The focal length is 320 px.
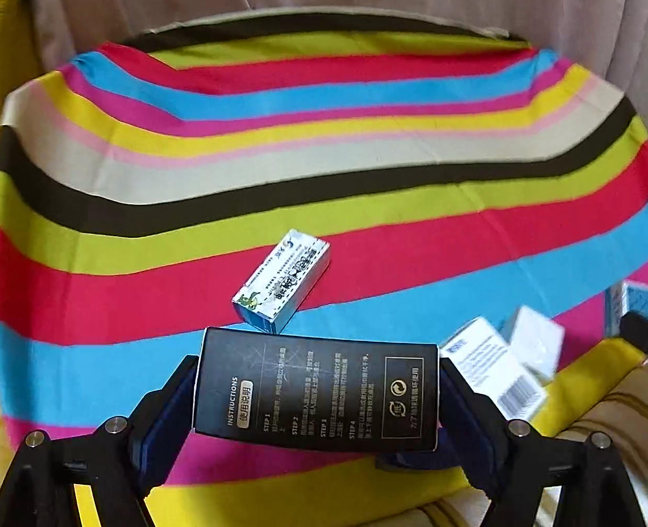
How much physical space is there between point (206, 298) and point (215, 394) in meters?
0.145

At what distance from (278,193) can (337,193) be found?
0.057 meters

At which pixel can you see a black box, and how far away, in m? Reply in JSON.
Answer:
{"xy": [318, 388], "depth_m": 0.096}

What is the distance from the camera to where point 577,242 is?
275 mm

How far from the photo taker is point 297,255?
220 millimetres

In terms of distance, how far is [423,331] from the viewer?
0.213 meters

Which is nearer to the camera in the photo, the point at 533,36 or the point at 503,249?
the point at 503,249

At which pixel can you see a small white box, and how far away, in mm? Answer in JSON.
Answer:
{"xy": [533, 341], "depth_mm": 170}

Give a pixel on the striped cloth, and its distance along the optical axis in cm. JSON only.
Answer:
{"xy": [323, 161], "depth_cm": 34.0}

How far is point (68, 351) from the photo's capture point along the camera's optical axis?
184 mm

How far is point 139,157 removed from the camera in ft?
1.035

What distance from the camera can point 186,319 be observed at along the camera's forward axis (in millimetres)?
215

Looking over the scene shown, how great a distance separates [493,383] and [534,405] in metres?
0.031

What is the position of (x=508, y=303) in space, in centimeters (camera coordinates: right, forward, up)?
(14.8, 22.7, -3.1)

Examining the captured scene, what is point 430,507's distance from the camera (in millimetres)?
135

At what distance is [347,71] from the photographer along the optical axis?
0.472 m

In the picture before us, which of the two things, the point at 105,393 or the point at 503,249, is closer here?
the point at 105,393

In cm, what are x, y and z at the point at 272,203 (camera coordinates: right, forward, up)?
(-4.7, 29.2, 5.6)

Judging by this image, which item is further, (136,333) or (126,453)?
(136,333)

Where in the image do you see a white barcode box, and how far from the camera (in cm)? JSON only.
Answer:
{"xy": [497, 371], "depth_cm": 15.3}

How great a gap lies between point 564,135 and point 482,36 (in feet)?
0.872
